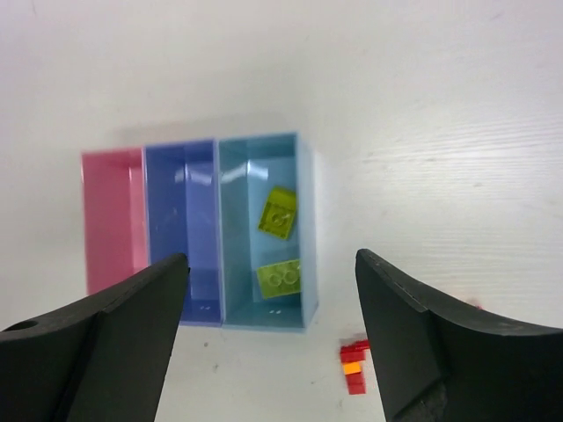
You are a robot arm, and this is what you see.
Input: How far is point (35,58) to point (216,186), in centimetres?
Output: 33.5 centimeters.
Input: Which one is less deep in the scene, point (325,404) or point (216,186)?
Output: Point (216,186).
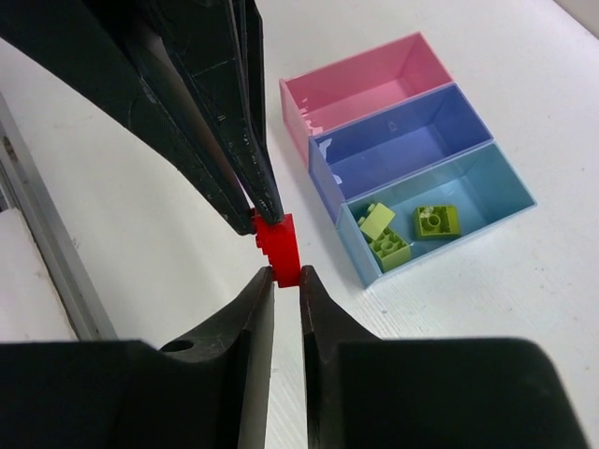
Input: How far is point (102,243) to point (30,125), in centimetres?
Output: 18.7 centimeters.
